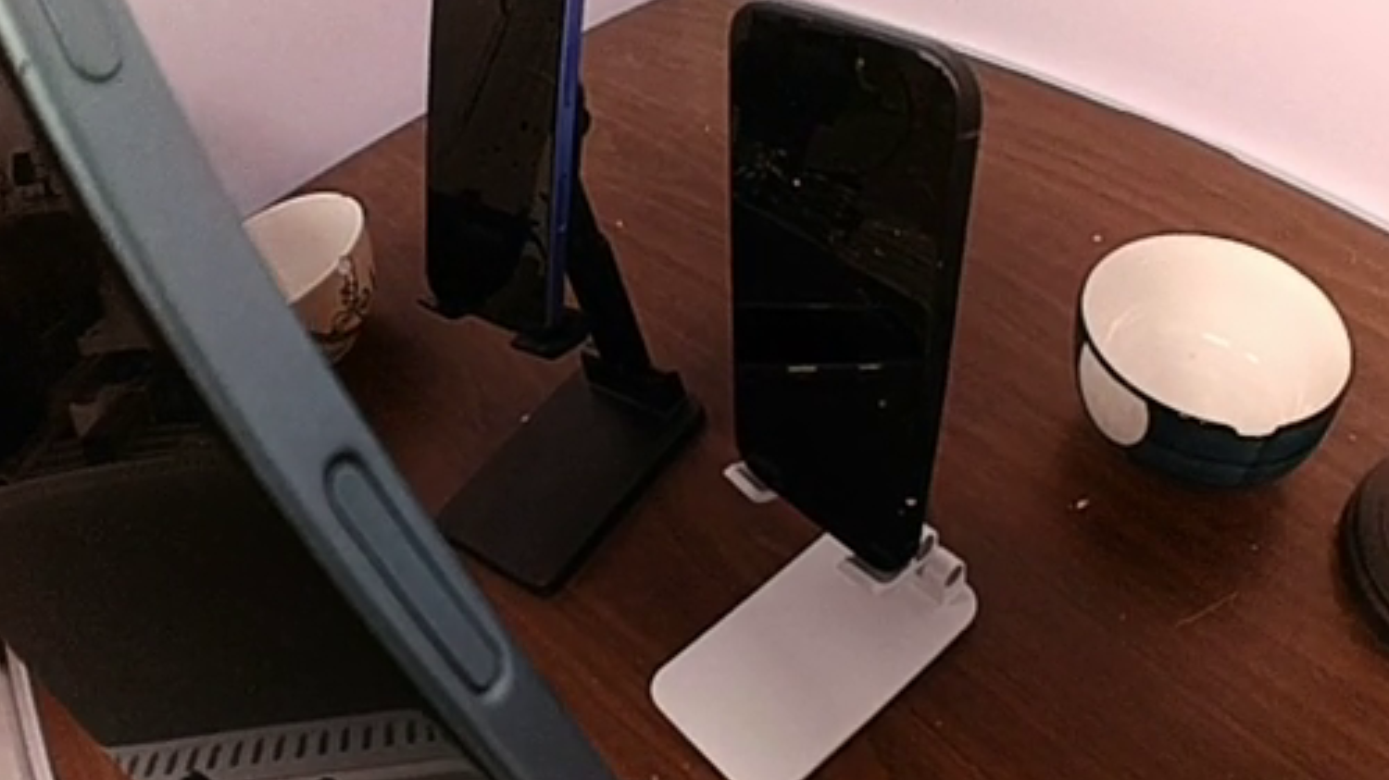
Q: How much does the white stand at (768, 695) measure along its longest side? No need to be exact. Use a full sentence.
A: The object referred to as the white stand at (768, 695) is roughly 11 centimeters long.
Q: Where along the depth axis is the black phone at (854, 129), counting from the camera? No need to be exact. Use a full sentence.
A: The z-distance from the camera to the black phone at (854, 129) is 20 centimeters.
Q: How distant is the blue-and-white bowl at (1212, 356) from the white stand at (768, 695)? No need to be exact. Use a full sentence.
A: The estimated distance from the blue-and-white bowl at (1212, 356) to the white stand at (768, 695) is 23 centimeters.
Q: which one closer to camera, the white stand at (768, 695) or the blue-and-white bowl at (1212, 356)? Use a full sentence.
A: In the depth comparison of the white stand at (768, 695) and the blue-and-white bowl at (1212, 356), the closer one is the white stand.
